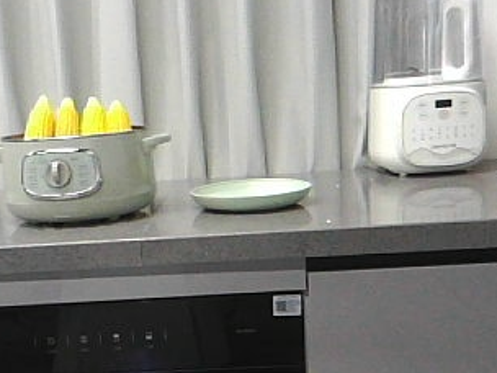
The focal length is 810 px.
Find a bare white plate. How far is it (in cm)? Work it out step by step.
Position in the image: (268, 198)
Edges: (194, 198), (309, 190)
Span in pixels = sqrt((309 - 194)^2 + (198 - 190)^2) = 115 px
Real span: about 17.8 cm
Distance from the camera = focal length * real span / span in pixels = 810 * 17.8 / 115 = 125.4 cm
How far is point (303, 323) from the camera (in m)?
1.13
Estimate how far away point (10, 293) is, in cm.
115.1
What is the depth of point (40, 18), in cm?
165.2
